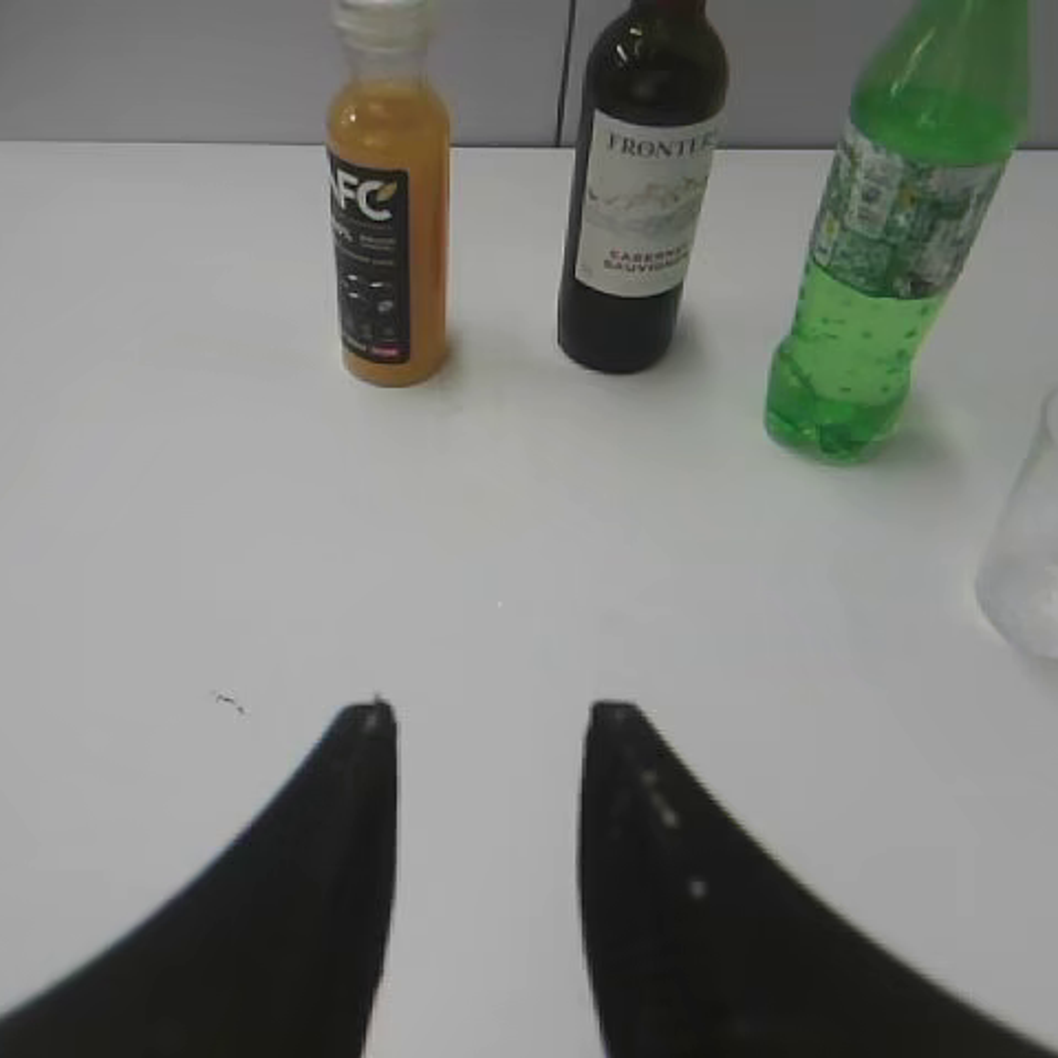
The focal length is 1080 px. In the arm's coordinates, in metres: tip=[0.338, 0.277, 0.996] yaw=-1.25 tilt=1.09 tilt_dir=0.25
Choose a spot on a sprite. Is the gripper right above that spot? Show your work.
Sprite: pixel (889, 241)
Where the gripper would land: below the picture
Offset right in the picture ~ 0.172 m
Offset up in the picture ~ 0.294 m
Picture right, in the arm's axes = (cos(yaw), sin(yaw)) = (cos(-1.25), sin(-1.25)) = (0.315, -0.949)
Picture up, in the arm's axes = (-sin(yaw), cos(yaw)) = (0.949, 0.315)
Move = offset right * picture right + offset up * picture up = 0.172 * (0.315, -0.949) + 0.294 * (0.949, 0.315) = (0.333, -0.071) m
New position = tip + move = (0.338, 0.277) + (0.333, -0.071) = (0.671, 0.206) m
Distance to move = sqrt(0.333**2 + (-0.071)**2) = 0.340 m
Lined up (within 0.02 m)? 0.340 >= 0.02, so no
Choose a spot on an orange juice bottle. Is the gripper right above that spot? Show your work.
Orange juice bottle: pixel (384, 232)
Where the gripper would land: below the picture
Offset right in the picture ~ -0.019 m
Offset up in the picture ~ 0.343 m
Picture right, in the arm's axes = (cos(yaw), sin(yaw)) = (cos(-1.25), sin(-1.25)) = (0.315, -0.949)
Picture up, in the arm's axes = (-sin(yaw), cos(yaw)) = (0.949, 0.315)
Move = offset right * picture right + offset up * picture up = -0.019 * (0.315, -0.949) + 0.343 * (0.949, 0.315) = (0.320, 0.126) m
New position = tip + move = (0.338, 0.277) + (0.320, 0.126) = (0.658, 0.403) m
Distance to move = sqrt(0.320**2 + 0.126**2) = 0.344 m
Lined up (within 0.02 m)? 0.344 >= 0.02, so no
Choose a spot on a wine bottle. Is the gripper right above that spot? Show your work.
Wine bottle: pixel (644, 208)
Where the gripper would land: below the picture
Offset right in the picture ~ 0.093 m
Offset up in the picture ~ 0.353 m
Picture right, in the arm's axes = (cos(yaw), sin(yaw)) = (cos(-1.25), sin(-1.25)) = (0.315, -0.949)
Picture up, in the arm's axes = (-sin(yaw), cos(yaw)) = (0.949, 0.315)
Move = offset right * picture right + offset up * picture up = 0.093 * (0.315, -0.949) + 0.353 * (0.949, 0.315) = (0.364, 0.023) m
New position = tip + move = (0.338, 0.277) + (0.364, 0.023) = (0.702, 0.300) m
Distance to move = sqrt(0.364**2 + 0.023**2) = 0.365 m
Lined up (within 0.02 m)? 0.365 >= 0.02, so no
